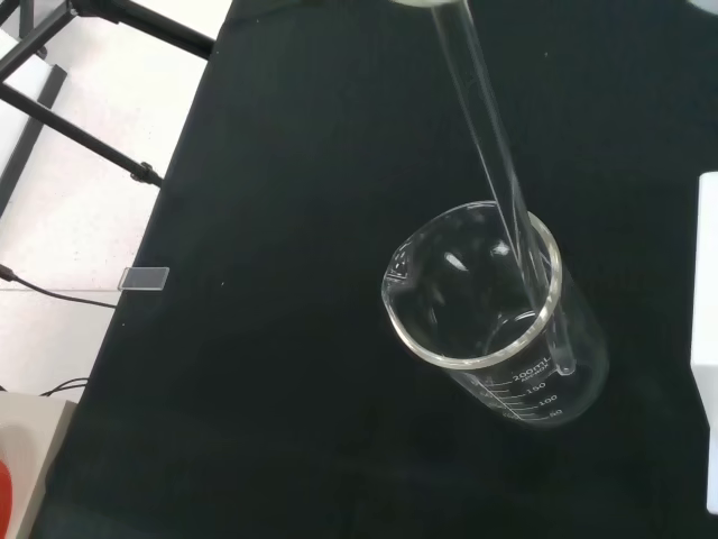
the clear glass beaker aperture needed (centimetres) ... 6.1
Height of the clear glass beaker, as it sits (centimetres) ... 10.0
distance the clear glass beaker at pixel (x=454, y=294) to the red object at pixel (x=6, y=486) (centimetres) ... 36.5
